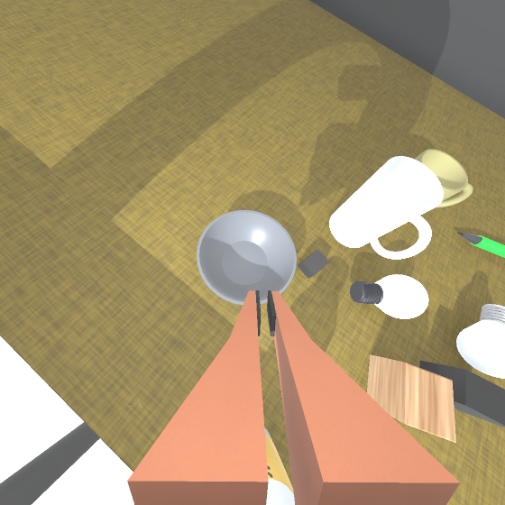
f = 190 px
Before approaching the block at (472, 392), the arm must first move eight inches to the right and five inches down.
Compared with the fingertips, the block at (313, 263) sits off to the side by three inches to the right.
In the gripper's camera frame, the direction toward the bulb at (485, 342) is down.
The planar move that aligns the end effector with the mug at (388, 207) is five inches to the right and two inches up.
